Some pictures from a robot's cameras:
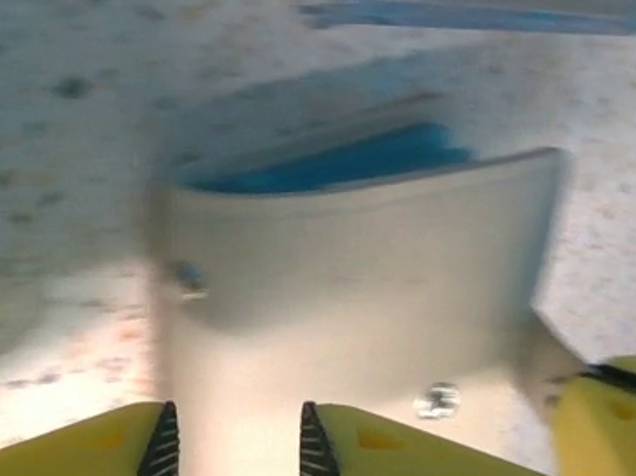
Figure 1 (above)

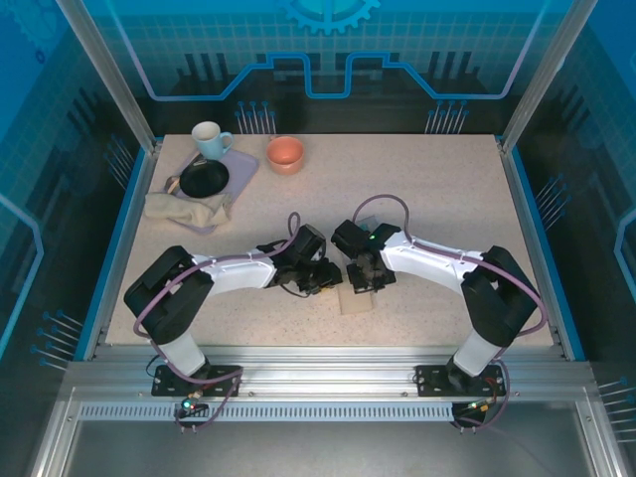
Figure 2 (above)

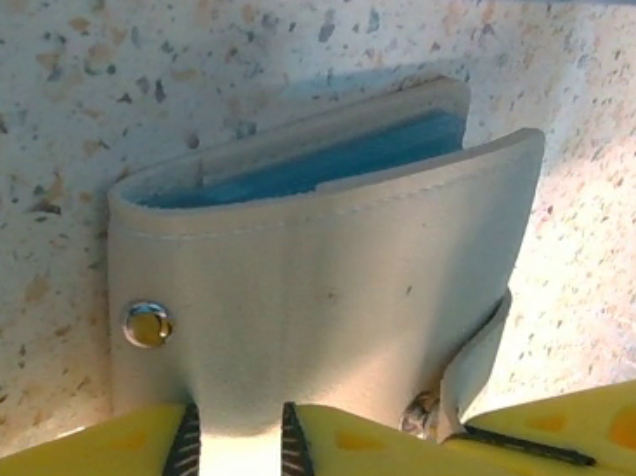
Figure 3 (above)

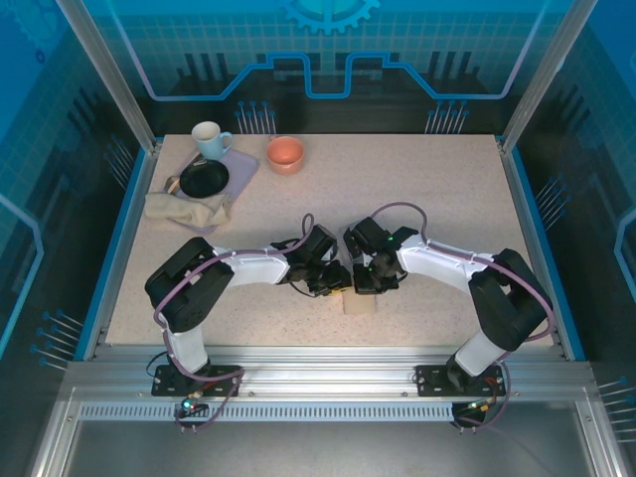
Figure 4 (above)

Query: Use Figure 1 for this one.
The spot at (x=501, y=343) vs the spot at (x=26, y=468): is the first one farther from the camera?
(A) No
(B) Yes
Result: B
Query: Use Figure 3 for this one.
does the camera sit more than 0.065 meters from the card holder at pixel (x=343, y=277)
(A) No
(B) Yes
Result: B
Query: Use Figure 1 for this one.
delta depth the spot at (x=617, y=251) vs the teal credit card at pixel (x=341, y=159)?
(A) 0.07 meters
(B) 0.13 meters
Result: B
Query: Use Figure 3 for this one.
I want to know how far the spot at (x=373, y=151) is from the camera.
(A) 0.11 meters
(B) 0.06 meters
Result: A
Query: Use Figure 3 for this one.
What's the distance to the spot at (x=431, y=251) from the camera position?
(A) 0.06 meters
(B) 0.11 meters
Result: B
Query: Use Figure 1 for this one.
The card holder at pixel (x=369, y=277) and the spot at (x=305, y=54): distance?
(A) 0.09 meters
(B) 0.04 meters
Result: B
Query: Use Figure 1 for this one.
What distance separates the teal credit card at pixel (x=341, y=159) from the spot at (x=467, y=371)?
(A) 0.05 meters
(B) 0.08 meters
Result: A
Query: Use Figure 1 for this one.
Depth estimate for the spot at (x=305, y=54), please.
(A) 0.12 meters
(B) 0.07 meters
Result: A
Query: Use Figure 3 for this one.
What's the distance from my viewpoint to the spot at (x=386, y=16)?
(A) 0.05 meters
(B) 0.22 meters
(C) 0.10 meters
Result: C
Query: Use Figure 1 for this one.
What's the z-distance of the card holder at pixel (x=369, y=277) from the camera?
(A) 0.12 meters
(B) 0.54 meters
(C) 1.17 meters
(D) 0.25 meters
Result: A
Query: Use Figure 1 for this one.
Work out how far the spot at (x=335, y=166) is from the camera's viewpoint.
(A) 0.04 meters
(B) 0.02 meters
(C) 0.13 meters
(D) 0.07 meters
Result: C
